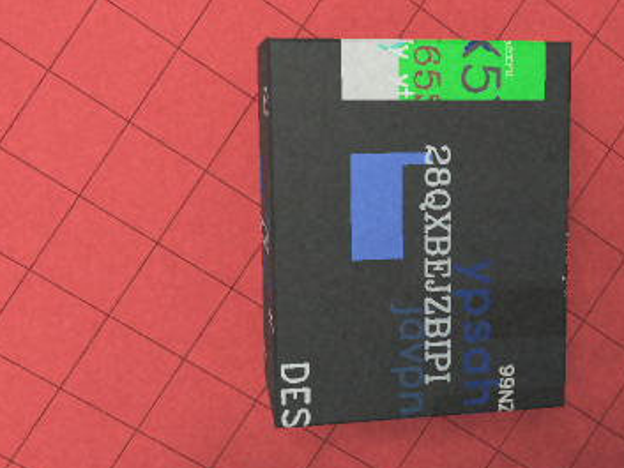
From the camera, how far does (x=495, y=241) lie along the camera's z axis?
192mm

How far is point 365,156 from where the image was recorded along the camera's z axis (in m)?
0.186

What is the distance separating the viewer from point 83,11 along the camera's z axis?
0.215 m

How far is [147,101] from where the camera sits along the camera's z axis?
219 mm

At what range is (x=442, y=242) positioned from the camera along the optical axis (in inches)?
7.50

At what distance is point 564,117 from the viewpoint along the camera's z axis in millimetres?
189

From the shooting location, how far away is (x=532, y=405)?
0.197 metres

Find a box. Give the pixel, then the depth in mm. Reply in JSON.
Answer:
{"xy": [412, 226], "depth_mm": 189}

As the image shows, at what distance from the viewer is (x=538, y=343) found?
0.196 m
